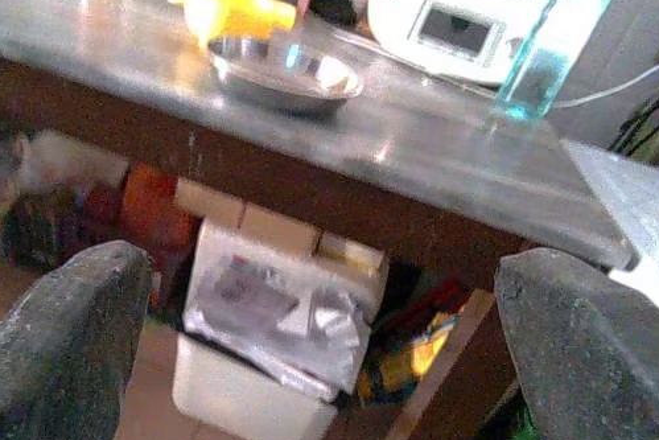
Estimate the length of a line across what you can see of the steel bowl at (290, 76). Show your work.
Physical span ≈ 14.4 cm
Edge pixels: (211, 63), (361, 88)
Span in the image = √((361 - 211)² + (88 - 63)²) = 152 px
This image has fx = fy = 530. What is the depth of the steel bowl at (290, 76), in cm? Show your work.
Depth = focal length × physical span / span in the image = 530 × 14.4 / 152 = 50.2 cm
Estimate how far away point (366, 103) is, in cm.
57.4
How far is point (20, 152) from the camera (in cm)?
113.1
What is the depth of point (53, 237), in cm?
120.1
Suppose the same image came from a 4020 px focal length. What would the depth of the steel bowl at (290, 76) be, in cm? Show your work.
Depth = focal length × physical span / span in the image = 4020 × 14.4 / 152 = 380.8 cm
